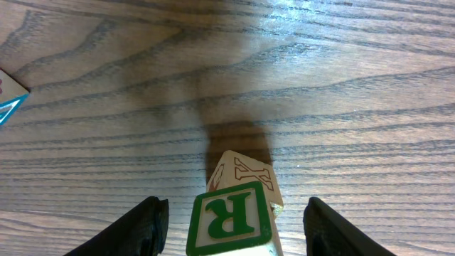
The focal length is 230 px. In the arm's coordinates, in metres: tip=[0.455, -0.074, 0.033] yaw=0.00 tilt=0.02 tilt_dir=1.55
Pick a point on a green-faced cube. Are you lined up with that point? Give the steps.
Green-faced cube: pixel (232, 227)
Going straight down, the gripper lands at: (226, 183)
Gap right in the image ≈ 0.002 m
Gap up in the image ≈ 0.008 m (as if seen from straight overhead; perspective puts the point's pixel below the landing spot)
Image right, in the arm's axes = (cos(yaw), sin(yaw)) = (cos(0.00), sin(0.00)) = (1.000, 0.000)
Image up, in the arm's axes = (-sin(yaw), cos(yaw)) = (0.000, 1.000)
Move = gap right × image right + gap up × image up = 0.002 × (1.000, 0.000) + 0.008 × (0.000, 1.000) = (0.002, 0.008) m
Goal = tip + move = (0.455, -0.074) + (0.002, 0.008) = (0.457, -0.066) m
Length of the move = √(0.002² + 0.008²) = 0.008 m
Lined up (within 0.02 m)? 0.008 < 0.02, so yes
